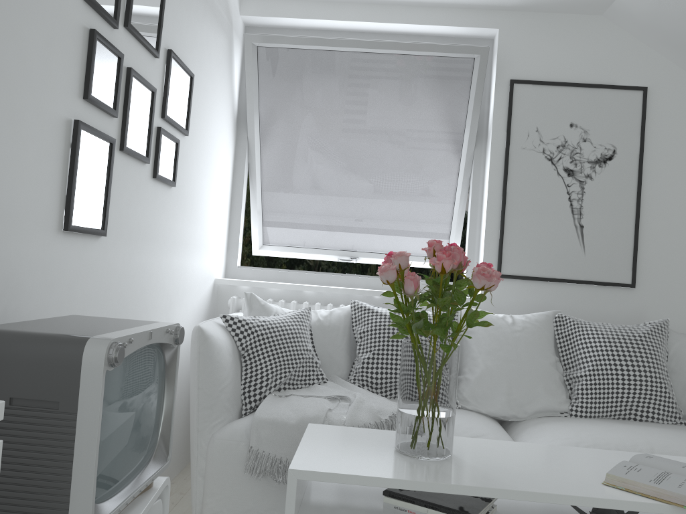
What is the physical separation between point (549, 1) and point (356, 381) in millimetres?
2180

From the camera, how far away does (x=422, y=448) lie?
62.7 inches

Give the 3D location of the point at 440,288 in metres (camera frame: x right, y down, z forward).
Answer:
(0.26, 0.08, 1.56)

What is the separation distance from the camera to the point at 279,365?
2.45m

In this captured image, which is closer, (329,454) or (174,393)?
(174,393)

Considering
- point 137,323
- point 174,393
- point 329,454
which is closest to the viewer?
point 137,323

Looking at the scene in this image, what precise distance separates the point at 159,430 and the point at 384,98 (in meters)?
2.37

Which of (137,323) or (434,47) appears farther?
(434,47)

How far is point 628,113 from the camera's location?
3.16m

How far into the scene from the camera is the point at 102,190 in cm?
181

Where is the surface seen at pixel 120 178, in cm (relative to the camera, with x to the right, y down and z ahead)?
(-73, -26, 195)

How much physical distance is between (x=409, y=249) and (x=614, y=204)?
3.90 ft

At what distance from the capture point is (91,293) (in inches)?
71.0

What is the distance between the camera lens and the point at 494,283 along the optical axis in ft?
5.22

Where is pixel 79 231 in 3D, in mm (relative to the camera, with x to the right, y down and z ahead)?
(-743, -71, 1674)

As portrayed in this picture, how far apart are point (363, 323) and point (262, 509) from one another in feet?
3.19

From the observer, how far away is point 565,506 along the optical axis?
1711 mm

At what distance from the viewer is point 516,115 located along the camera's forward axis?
10.5 feet

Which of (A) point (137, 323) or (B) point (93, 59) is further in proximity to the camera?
(B) point (93, 59)

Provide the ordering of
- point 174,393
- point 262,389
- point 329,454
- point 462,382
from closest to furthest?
point 174,393
point 329,454
point 262,389
point 462,382

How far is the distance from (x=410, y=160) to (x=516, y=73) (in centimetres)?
74

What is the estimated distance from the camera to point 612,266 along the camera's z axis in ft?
10.3

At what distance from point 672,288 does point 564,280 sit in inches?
22.4
